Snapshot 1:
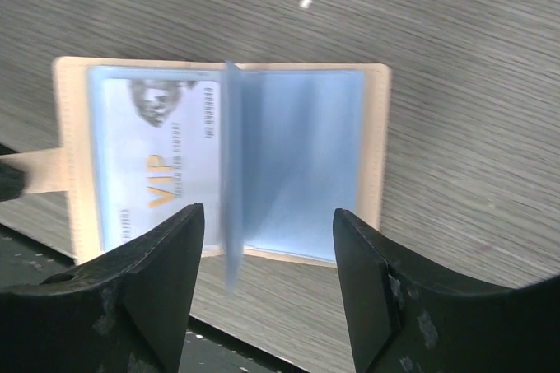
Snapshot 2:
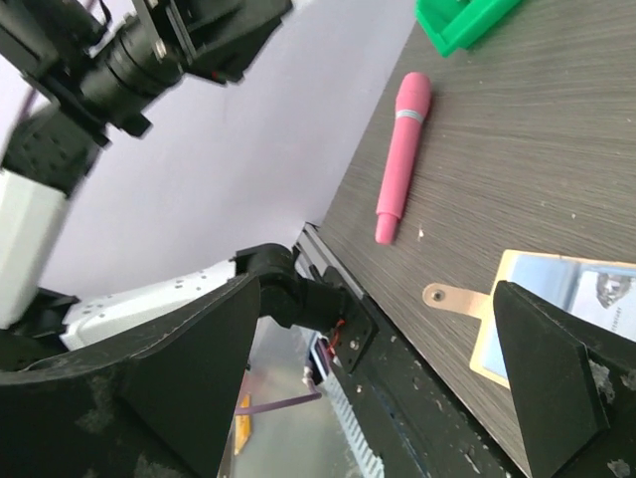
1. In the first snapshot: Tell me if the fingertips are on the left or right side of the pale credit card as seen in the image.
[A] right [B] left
[A]
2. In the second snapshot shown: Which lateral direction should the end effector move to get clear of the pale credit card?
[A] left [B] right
[A]
